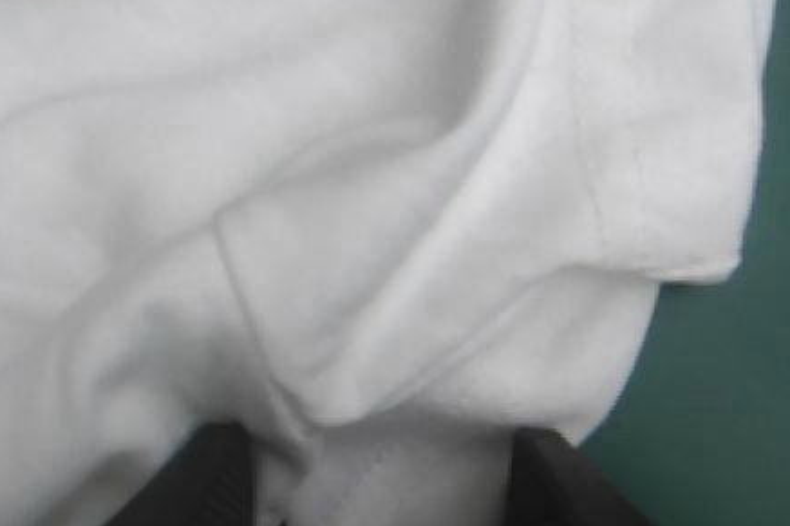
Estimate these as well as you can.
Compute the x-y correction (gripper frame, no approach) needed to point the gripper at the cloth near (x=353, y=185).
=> 0.003 metres to the left, 0.042 metres up
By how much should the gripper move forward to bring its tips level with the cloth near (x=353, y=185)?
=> About 0.007 metres
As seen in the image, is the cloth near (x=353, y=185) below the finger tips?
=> No
